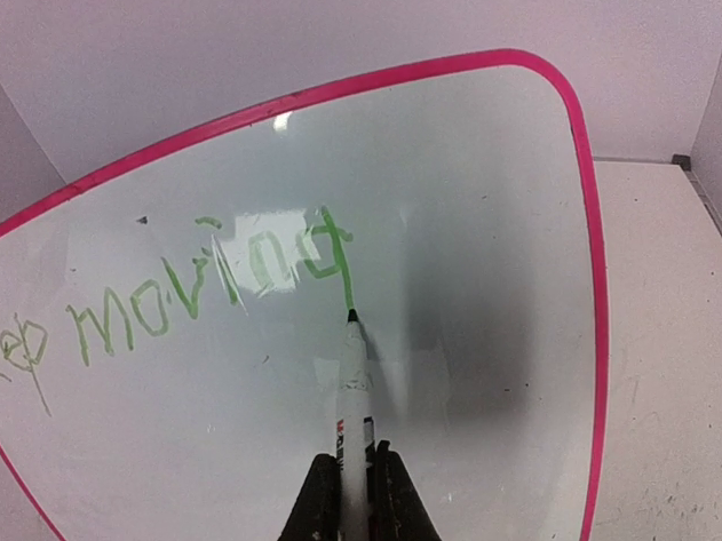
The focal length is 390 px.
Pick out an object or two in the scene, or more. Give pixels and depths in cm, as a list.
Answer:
- marker (357, 380): 11.2 cm

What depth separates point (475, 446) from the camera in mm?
143

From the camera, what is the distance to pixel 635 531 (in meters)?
0.189

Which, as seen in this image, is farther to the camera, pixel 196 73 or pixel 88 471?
pixel 196 73

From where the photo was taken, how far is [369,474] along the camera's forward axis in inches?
3.21

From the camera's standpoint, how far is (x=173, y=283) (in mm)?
130

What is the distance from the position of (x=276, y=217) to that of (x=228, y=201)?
0.017m

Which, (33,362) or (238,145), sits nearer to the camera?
(238,145)

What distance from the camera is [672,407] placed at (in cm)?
23.8

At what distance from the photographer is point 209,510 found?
158mm

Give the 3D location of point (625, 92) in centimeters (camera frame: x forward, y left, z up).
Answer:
(39.3, -34.1, 22.9)

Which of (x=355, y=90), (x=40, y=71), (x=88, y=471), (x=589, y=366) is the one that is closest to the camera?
(x=355, y=90)

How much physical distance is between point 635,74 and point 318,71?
16.28 inches

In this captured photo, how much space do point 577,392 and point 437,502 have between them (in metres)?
0.076

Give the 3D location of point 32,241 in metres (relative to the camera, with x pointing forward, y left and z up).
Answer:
(0.127, 0.140, 0.012)

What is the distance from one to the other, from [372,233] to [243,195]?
0.043 meters

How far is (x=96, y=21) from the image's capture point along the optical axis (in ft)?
1.339

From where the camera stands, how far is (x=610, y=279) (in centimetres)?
32.8
